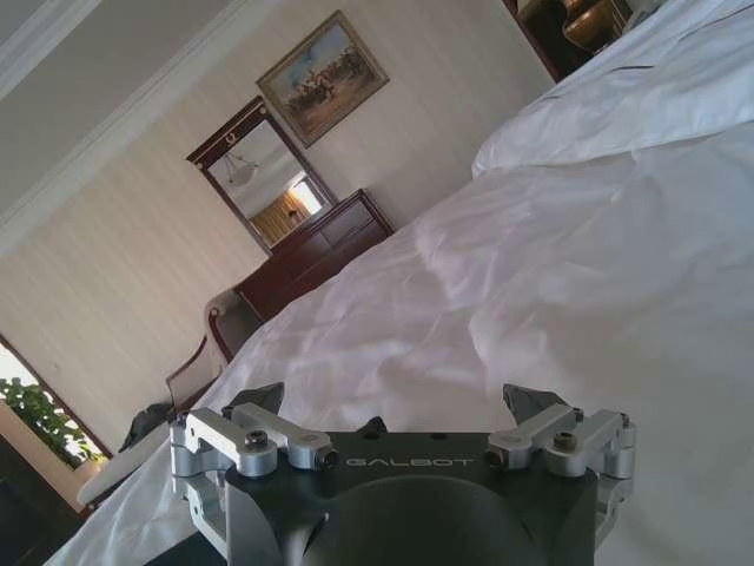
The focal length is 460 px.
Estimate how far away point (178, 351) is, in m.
3.948
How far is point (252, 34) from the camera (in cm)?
340.2
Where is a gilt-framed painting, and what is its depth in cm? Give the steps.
Position in the image: (331, 73)
Opposite edges: (280, 114), (363, 45)
Apparent size = √((363 - 280)² + (114 - 45)²) = 108 px
Physical size ≈ 79.6 cm
Depth = focal length · physical size / apparent size = 460 · 79.6 / 108 = 339.0 cm
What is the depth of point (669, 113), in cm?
45.7
